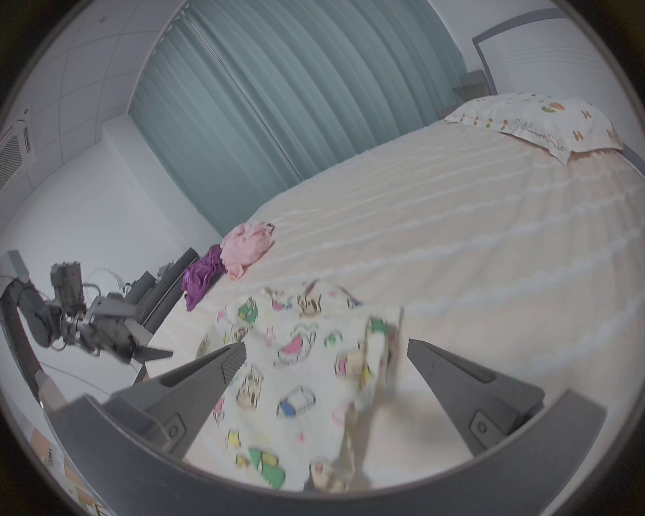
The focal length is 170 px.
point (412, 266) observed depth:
209 mm
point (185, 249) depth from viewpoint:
2004 mm
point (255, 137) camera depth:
1351 mm
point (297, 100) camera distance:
1076 mm
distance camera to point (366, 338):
153 mm
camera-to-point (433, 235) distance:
224 mm
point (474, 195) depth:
225 mm
